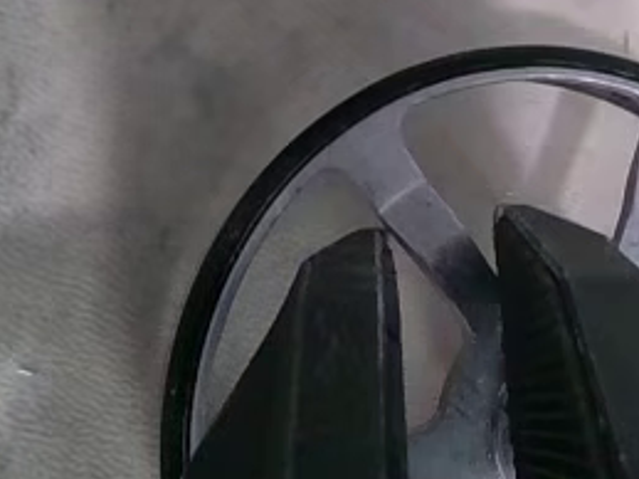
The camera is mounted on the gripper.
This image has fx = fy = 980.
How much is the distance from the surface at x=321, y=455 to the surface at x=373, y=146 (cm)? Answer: 4.8 cm.
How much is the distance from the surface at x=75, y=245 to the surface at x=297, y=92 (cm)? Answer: 3.1 cm.
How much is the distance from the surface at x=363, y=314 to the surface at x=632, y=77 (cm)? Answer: 5.4 cm.
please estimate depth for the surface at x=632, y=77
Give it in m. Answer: 0.115 m.
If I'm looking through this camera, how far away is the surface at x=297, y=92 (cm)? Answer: 11.4 cm.
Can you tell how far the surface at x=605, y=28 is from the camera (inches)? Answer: 5.0 in.
